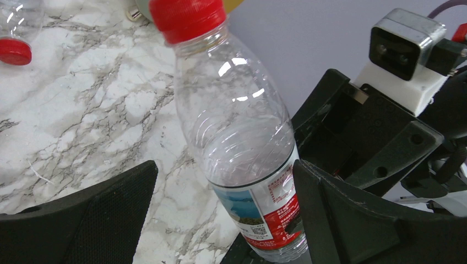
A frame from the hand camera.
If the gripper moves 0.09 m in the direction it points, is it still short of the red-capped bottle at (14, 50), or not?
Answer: yep
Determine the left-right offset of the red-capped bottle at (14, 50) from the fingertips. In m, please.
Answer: 0.25 m to the left
